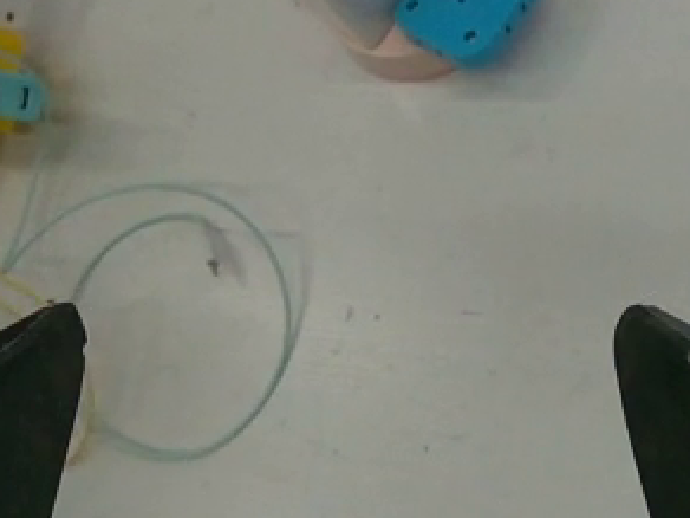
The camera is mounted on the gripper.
Operator: Please tell me the depth of pixel [176, 374] as seen from the camera. Report lengths in inches. Number only.
Robot: 19.6
Operator: Along the viewing direction, how far away is pixel [289, 237]? Report lengths in inches. Number only.
Robot: 19.3
Operator: what depth is pixel [228, 249] at
Report lengths in inches. Number only.
Robot: 19.8
Operator: In the actual world, pixel [310, 344] is how far from pixel [289, 237]? Report lengths in inches. Number only.
Robot: 2.3
